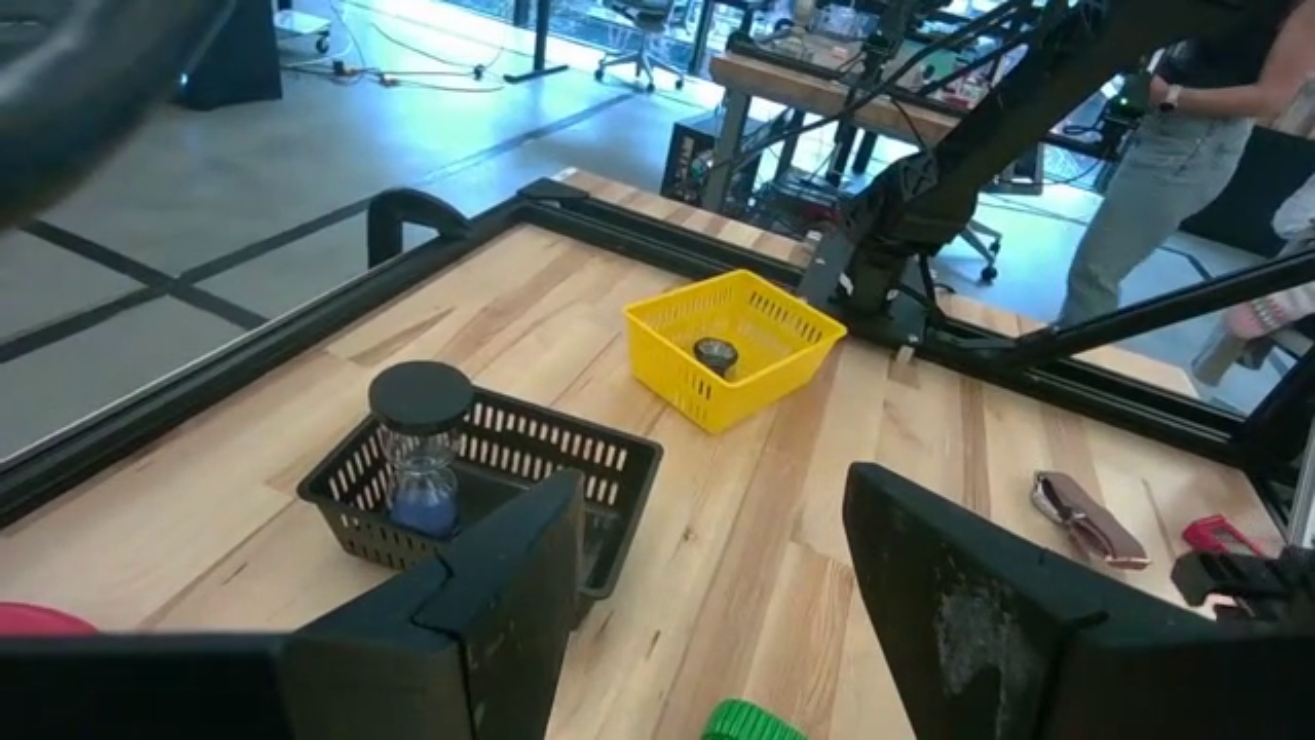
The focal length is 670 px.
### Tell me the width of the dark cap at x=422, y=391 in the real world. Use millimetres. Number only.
45

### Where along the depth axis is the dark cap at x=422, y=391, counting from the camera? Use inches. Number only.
12.0

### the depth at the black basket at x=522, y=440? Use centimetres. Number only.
39.4

